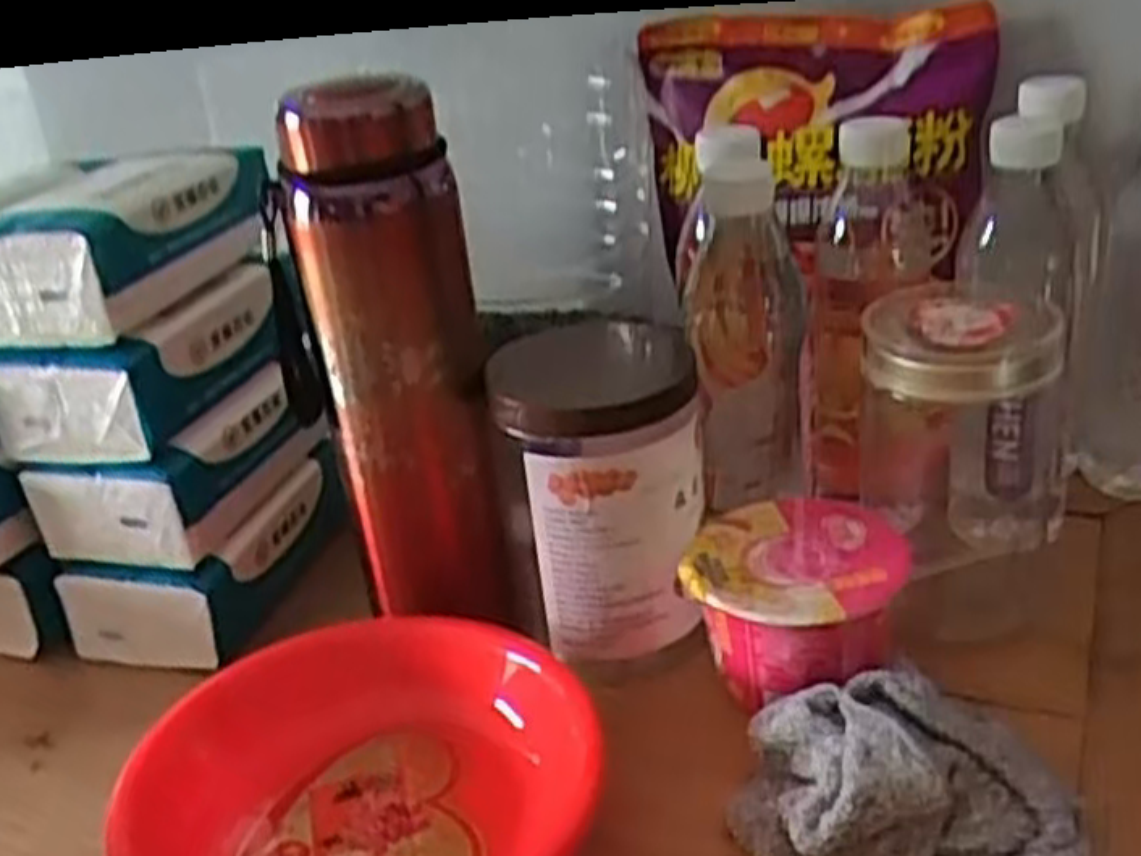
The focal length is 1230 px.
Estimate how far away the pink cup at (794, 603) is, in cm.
56.4
